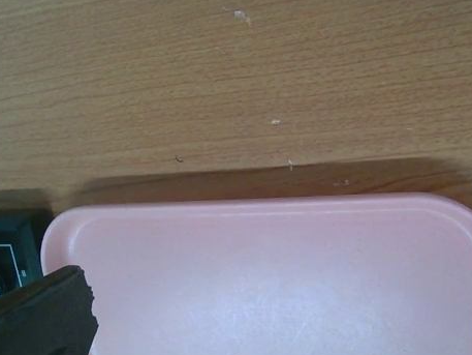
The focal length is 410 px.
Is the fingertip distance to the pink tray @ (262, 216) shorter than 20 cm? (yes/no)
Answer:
Yes.
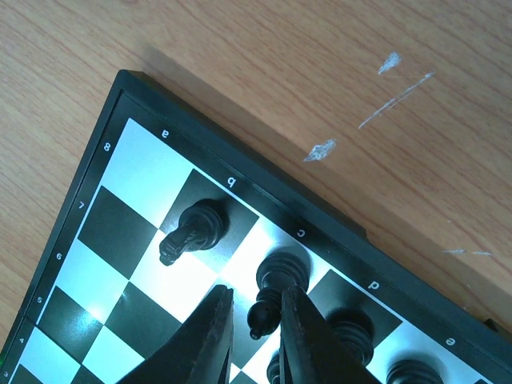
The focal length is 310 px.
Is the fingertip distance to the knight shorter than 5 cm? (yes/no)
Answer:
Yes.
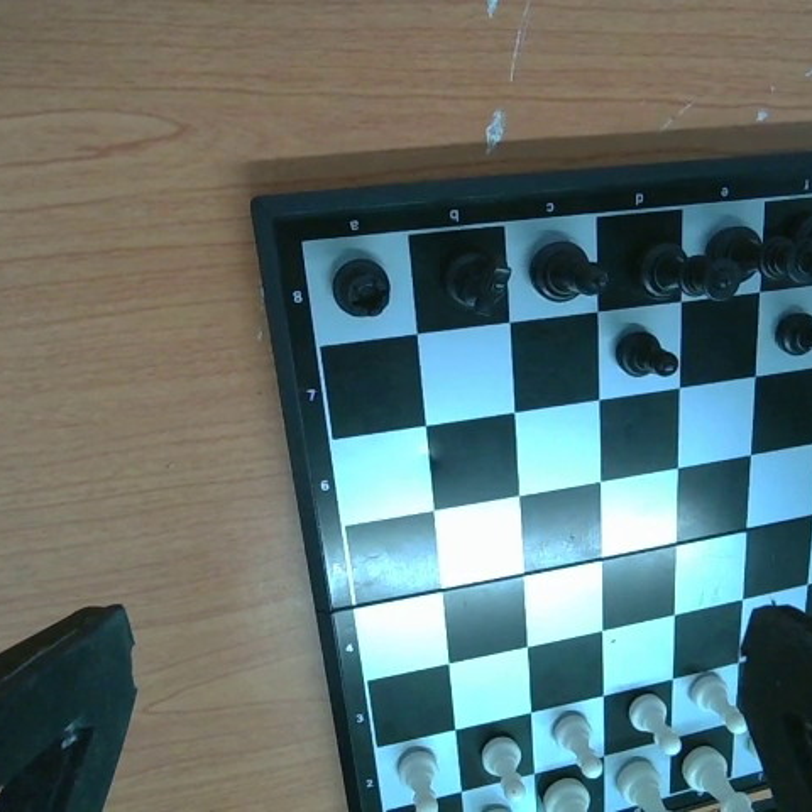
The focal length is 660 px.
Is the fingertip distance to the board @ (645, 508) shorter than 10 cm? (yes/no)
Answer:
No.
